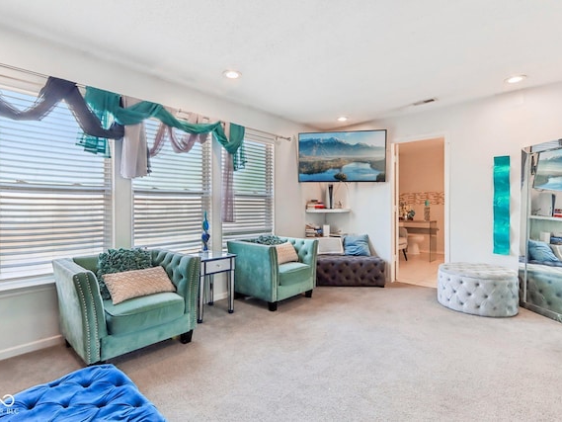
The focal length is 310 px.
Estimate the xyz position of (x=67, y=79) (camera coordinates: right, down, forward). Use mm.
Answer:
(-1915, -1182, 2850)

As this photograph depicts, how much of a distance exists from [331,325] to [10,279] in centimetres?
281

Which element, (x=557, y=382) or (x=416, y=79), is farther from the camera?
(x=416, y=79)

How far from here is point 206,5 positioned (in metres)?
2.25

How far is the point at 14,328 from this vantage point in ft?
8.44

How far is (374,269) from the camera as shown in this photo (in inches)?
181

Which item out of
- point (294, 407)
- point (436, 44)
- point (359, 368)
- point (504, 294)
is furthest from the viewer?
point (504, 294)

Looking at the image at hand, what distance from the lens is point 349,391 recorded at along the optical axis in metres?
2.00

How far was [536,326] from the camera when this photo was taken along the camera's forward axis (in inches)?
119

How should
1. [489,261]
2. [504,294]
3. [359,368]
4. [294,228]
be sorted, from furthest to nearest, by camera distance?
[294,228] → [489,261] → [504,294] → [359,368]

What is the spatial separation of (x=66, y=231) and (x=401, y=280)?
4592 mm

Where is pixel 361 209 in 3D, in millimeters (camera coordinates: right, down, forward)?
(1381, -34, 5303)

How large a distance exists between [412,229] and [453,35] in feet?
17.9

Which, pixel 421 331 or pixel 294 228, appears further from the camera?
pixel 294 228

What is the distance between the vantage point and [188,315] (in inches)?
108

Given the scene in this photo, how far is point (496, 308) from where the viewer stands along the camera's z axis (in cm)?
328

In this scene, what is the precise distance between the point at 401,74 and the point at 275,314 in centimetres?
299

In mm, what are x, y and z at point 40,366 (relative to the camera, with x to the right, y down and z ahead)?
(-1820, 1173, 2404)

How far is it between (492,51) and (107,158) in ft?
12.4

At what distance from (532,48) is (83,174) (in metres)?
4.30

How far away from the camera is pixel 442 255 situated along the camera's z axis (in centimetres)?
721

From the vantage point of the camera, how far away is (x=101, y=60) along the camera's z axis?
305cm

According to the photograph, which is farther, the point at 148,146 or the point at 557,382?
the point at 148,146
